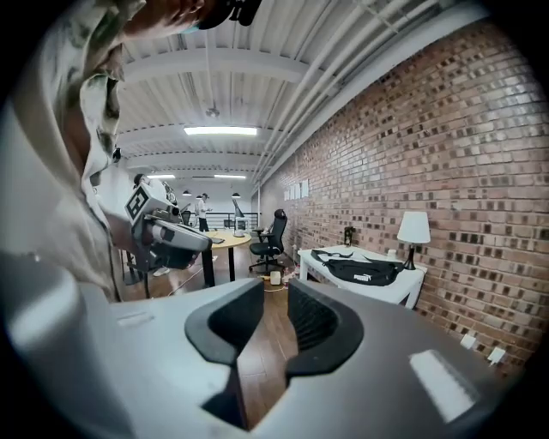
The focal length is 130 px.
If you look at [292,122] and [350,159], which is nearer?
[350,159]

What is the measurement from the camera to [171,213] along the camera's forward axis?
0.714 feet

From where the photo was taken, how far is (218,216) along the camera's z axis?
4.845 metres

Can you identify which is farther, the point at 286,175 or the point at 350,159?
the point at 286,175

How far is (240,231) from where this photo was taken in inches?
68.58

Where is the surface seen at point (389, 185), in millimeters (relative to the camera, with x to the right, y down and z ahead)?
(895, -246, 823)

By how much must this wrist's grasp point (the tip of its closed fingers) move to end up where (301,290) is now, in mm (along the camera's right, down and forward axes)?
(25, -2, -24)

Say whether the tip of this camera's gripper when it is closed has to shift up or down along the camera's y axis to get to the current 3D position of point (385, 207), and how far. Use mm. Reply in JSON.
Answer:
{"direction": "up", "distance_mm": 123}

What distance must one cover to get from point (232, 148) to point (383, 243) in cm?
438.2

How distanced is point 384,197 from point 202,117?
10.835ft

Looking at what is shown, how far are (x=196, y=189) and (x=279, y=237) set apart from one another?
422.2cm

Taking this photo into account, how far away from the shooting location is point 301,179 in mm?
2364

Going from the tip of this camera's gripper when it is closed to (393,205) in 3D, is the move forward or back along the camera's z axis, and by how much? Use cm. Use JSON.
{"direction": "forward", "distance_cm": 69.3}

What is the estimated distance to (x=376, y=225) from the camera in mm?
955

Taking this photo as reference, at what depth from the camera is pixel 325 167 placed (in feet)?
5.380

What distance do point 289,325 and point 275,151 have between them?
3.390 meters

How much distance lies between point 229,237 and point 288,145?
255.6 centimetres

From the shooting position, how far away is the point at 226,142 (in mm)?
3328

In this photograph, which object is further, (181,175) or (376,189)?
(181,175)

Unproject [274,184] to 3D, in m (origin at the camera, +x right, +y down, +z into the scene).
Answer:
(-0.071, -1.091, 4.349)

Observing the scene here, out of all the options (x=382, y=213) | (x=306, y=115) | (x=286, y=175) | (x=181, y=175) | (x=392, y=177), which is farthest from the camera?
(x=181, y=175)

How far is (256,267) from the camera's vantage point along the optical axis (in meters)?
2.388

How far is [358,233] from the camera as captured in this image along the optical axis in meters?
1.146

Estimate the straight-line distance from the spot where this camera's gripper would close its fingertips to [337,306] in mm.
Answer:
63

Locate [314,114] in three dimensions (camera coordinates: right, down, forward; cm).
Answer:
(62.0, -166.2, 174.1)

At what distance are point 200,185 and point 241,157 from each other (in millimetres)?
2031

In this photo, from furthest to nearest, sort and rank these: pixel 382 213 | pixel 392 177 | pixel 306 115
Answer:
pixel 306 115
pixel 382 213
pixel 392 177
